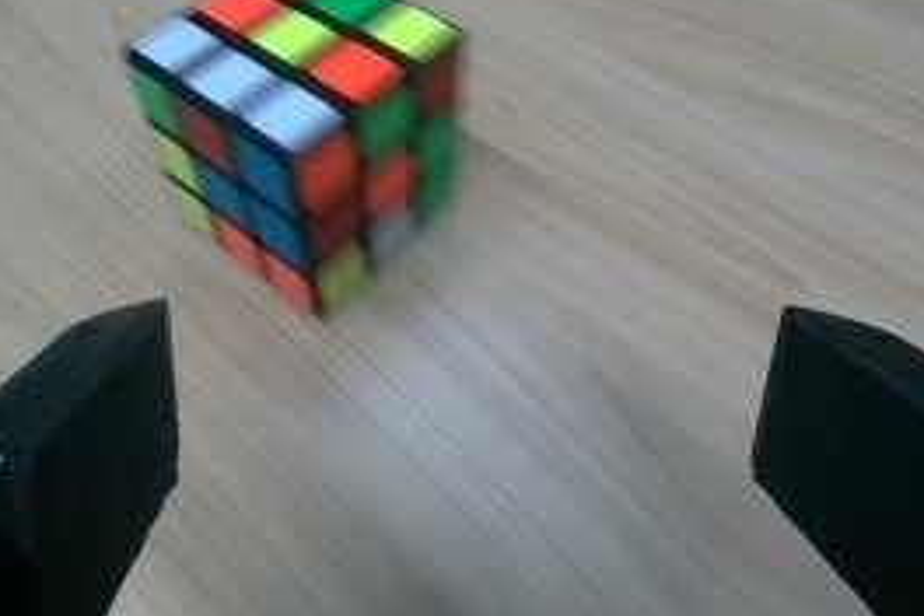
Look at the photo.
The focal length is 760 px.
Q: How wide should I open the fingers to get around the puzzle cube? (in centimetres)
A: 7.6 centimetres.
